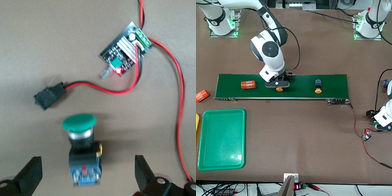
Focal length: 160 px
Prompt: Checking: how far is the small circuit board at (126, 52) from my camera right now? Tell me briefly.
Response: Depth: 172 mm.

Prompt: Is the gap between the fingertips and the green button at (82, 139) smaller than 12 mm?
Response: no

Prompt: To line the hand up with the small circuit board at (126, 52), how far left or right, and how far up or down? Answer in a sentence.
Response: Correction is 40 mm to the right and 112 mm up.

